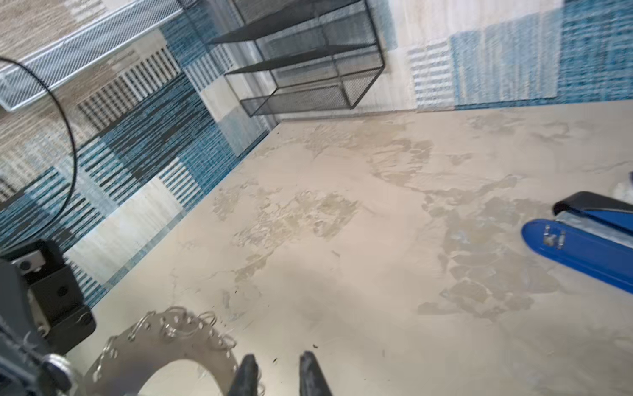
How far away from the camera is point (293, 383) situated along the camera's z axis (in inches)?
11.38

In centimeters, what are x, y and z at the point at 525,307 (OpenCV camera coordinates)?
(17.6, 8.9, 27.0)

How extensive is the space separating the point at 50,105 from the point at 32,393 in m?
0.625

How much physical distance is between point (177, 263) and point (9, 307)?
0.442 meters

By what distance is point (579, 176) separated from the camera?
343 millimetres

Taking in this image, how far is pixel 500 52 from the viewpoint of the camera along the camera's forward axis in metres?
0.464

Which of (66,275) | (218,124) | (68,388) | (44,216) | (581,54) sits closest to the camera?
(68,388)

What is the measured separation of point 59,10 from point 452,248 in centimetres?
77.1

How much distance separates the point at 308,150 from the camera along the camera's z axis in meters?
0.641

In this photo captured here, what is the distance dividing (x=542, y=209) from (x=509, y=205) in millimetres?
27

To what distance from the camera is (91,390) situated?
10.8 cm

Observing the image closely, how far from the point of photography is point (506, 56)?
46.3cm

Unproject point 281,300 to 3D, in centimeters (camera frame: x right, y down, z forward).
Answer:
(-4.8, 12.7, 37.1)

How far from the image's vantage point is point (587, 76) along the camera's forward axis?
1.407 feet

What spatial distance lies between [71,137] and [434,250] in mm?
690

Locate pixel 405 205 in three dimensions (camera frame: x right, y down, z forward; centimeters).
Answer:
(11.7, 1.1, 40.9)

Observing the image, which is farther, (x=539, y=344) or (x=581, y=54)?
(x=581, y=54)

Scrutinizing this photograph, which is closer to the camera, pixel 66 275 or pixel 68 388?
pixel 68 388

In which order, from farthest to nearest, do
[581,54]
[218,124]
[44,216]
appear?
[218,124], [44,216], [581,54]

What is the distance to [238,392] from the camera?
70 mm

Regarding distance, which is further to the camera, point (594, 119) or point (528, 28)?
point (528, 28)

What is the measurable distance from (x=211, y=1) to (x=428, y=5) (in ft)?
1.707

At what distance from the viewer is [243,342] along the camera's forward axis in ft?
1.133
